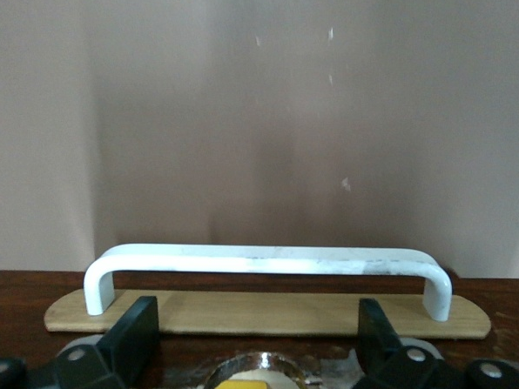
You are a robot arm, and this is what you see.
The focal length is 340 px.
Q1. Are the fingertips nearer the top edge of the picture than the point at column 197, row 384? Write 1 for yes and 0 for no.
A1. 1

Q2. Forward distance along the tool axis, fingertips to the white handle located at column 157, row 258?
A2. 0.3in

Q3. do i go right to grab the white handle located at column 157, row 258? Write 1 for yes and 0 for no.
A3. 0

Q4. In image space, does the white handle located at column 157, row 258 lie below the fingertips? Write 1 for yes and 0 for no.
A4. 0

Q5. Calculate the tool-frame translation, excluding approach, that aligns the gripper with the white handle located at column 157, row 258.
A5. left 2.1in and up 1.0in

